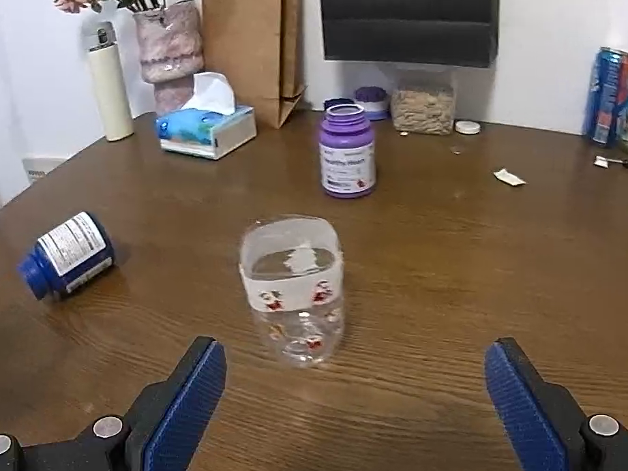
If the robot turned its wrist camera as little as possible so that the blue jar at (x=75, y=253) just slipped out of view, would it turn right or left?
[A] left
[B] right
[B]
If this photo were mirrored left-to-right, would the purple bottle at (x=348, y=167) appear on the left or right of the blue jar?
[A] left
[B] right
[A]
After turning this image 90 degrees to the right, is the tissue box at (x=196, y=133) in the bottom or top half?
[A] bottom
[B] top
[B]
